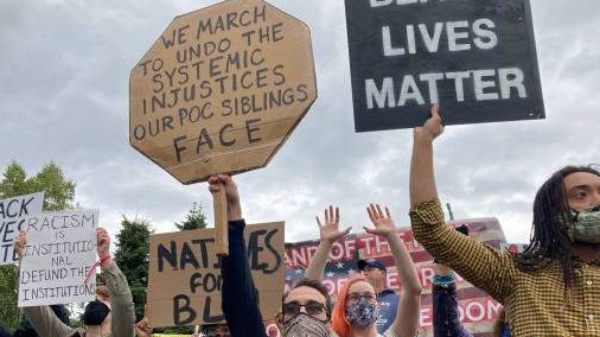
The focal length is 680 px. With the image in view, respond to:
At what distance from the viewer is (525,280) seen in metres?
2.30

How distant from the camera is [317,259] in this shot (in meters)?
4.10

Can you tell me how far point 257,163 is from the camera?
10.8ft

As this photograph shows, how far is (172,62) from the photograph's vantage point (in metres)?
3.88

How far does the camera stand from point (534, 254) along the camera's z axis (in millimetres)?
2385

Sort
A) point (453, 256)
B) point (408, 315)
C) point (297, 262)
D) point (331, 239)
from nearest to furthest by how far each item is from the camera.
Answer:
point (453, 256), point (408, 315), point (331, 239), point (297, 262)

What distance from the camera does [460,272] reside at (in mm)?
2322

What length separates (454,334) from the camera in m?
2.94

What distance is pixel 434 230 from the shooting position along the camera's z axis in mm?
2264

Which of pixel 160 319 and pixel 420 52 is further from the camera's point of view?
pixel 160 319

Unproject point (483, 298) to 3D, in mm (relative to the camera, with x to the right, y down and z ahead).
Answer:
(1946, 1380, 7238)

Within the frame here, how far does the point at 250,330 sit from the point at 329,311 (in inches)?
22.0

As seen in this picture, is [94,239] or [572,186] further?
[94,239]

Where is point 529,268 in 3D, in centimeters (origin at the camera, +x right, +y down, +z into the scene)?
(78, 34, 233)

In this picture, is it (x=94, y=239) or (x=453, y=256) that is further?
(x=94, y=239)

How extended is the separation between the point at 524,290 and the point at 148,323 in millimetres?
2689

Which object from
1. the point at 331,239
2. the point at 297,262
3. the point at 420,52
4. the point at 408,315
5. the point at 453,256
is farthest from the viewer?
the point at 297,262

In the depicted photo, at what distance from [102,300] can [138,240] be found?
84.4 ft

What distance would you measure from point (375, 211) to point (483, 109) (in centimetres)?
118

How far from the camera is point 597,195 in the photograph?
2363 mm

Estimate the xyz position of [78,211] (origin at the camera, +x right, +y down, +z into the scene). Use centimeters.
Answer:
(-162, 32, 491)

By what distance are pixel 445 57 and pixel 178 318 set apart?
2418 mm

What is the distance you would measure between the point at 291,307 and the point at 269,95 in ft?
3.54
